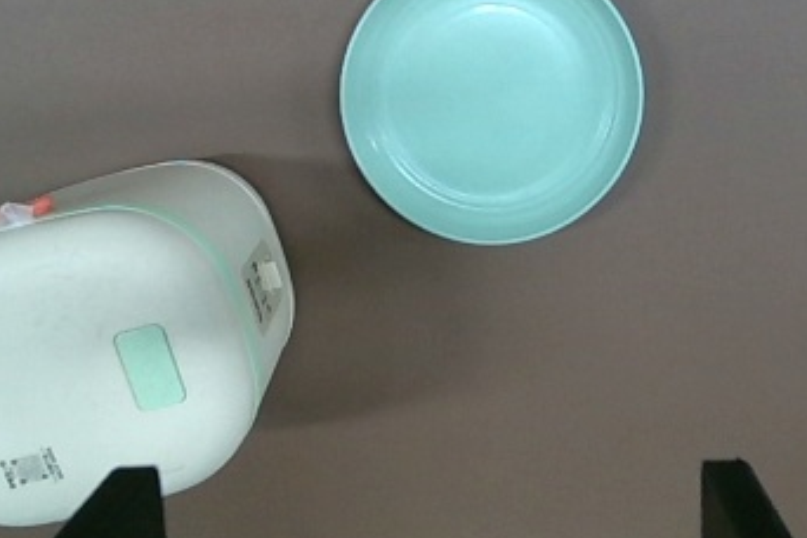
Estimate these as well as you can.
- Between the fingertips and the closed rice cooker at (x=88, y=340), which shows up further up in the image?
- The closed rice cooker at (x=88, y=340)
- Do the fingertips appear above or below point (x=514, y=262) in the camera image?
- Below
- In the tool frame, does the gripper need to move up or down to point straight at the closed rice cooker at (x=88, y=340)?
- Down
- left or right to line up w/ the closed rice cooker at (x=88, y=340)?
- Left
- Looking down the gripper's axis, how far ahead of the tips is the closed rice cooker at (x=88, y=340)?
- 29 centimetres
